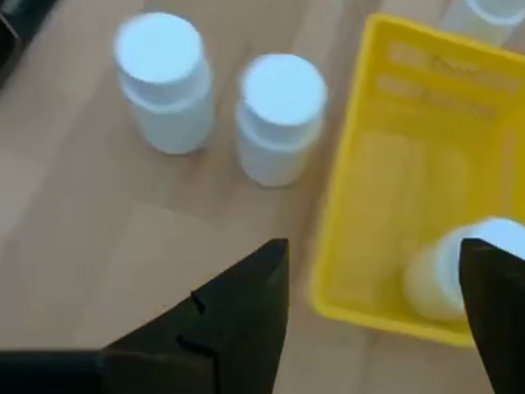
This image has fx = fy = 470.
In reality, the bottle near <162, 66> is thirty-nine millimetres wide.
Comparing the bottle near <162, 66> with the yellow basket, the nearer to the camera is the bottle.
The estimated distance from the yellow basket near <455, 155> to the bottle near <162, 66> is one hundred seventy-five millimetres.
